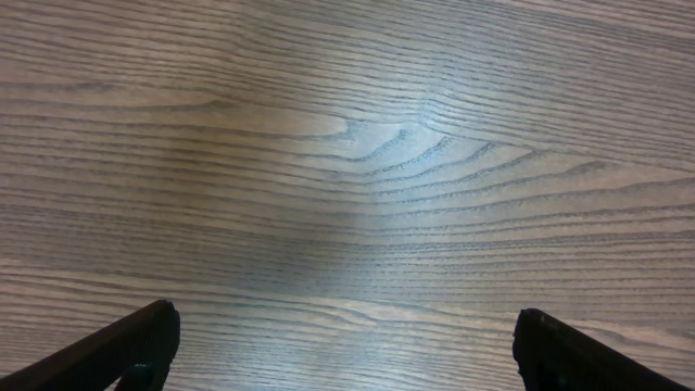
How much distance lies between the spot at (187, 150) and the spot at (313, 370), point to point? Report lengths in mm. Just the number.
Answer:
175
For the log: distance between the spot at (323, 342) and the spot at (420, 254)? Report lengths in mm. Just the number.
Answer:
93
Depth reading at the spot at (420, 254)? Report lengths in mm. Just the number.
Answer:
248
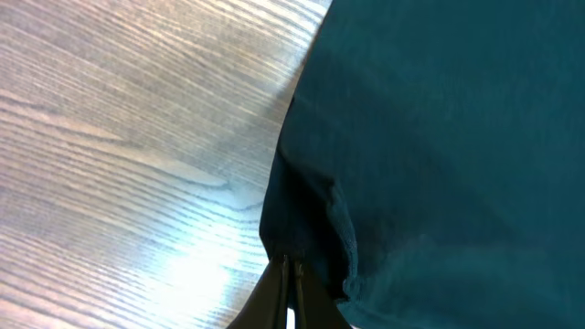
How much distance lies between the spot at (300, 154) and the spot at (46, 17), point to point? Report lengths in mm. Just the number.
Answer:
225
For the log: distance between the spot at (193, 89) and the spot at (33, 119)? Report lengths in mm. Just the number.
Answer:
137
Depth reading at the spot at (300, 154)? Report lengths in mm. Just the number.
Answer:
252
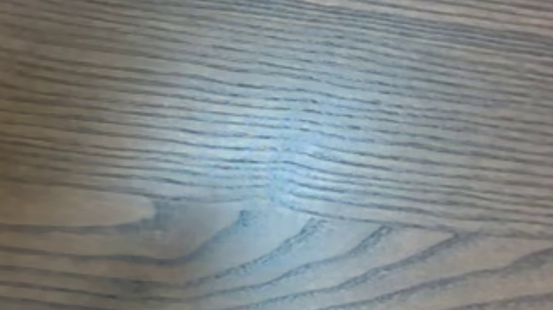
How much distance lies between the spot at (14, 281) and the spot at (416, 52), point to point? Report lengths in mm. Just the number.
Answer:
195
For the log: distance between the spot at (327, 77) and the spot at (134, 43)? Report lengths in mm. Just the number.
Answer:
82
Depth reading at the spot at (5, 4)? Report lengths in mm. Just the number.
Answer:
212
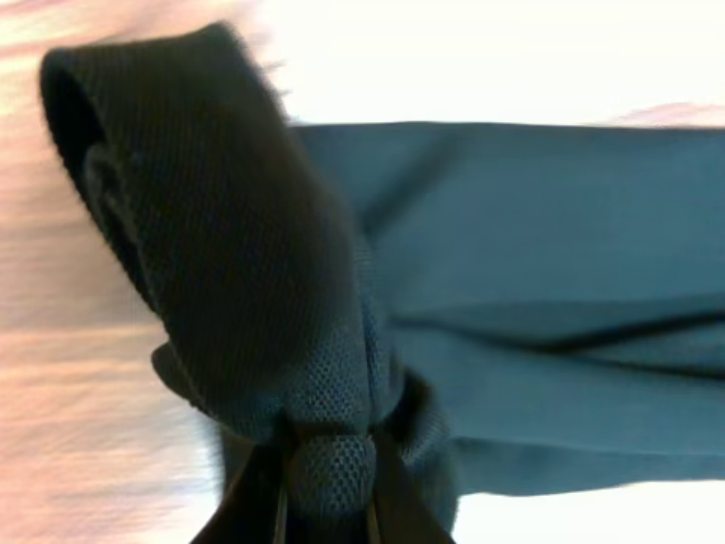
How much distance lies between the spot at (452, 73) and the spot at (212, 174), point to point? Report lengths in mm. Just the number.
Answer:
116
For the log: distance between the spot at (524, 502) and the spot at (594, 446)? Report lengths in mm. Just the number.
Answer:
43
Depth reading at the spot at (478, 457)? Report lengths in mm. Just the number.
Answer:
210
